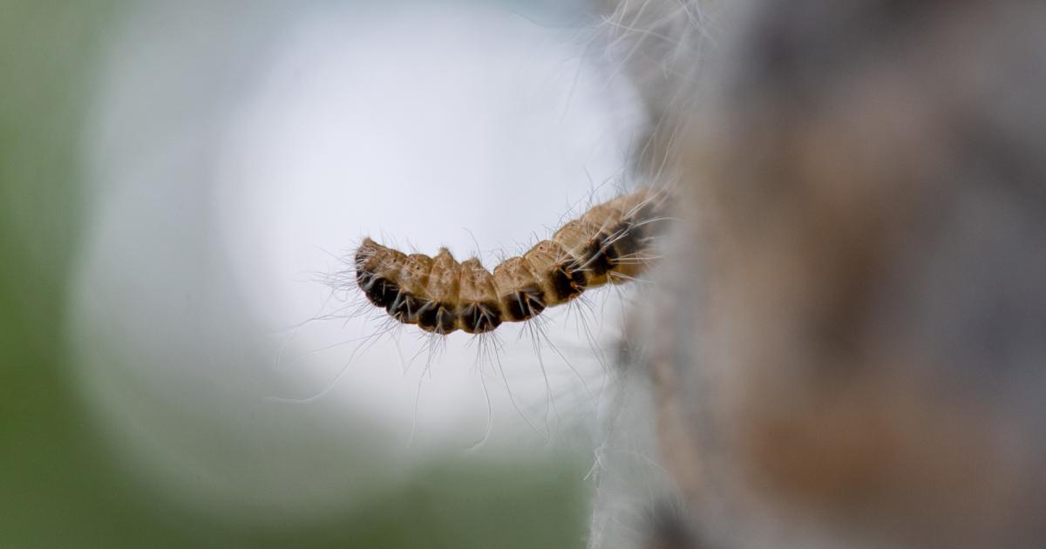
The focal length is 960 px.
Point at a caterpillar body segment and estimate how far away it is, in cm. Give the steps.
Pixel: (513, 277)
Edges: (371, 302), (654, 233)
Apparent size = √((654 - 371)² + (302 - 233)²) = 291 px
Real size ≈ 1.8 cm
Depth = focal length × real size / apparent size = 960 × 1.8 / 291 = 5.9 cm
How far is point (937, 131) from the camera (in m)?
0.04
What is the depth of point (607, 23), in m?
0.07
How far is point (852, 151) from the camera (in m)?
0.04
